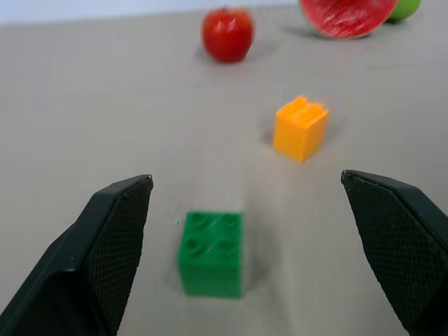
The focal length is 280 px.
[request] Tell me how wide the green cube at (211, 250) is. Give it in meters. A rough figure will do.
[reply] 0.03
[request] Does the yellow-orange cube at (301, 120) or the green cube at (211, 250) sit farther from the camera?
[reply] yellow-orange cube
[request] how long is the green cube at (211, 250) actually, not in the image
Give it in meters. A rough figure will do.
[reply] 0.05
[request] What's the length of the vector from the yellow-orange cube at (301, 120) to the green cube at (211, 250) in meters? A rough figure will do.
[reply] 0.13
